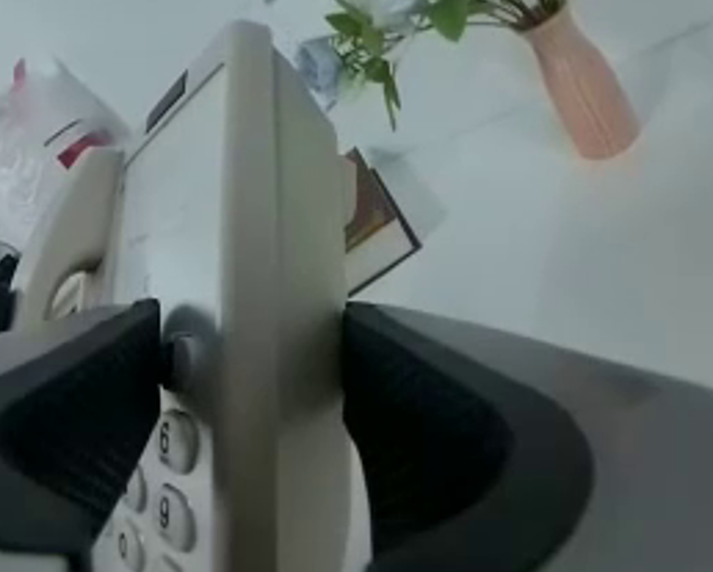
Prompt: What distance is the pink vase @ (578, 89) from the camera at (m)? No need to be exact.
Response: around 0.29 m

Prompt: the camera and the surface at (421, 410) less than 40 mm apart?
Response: no

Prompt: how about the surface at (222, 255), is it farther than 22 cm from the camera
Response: no

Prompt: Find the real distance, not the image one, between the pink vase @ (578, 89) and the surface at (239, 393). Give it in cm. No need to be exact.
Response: around 32 cm

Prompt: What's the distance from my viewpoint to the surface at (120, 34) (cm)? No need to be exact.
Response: around 57 cm

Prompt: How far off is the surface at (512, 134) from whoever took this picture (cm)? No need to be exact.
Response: around 44 cm

